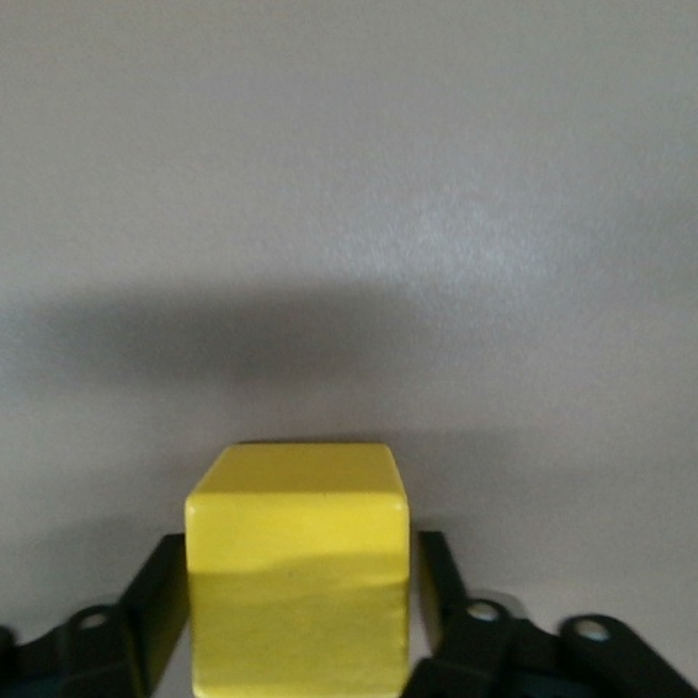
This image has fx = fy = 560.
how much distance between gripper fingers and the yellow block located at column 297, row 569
The fingertips are 4.2 cm from the yellow block located at column 297, row 569.
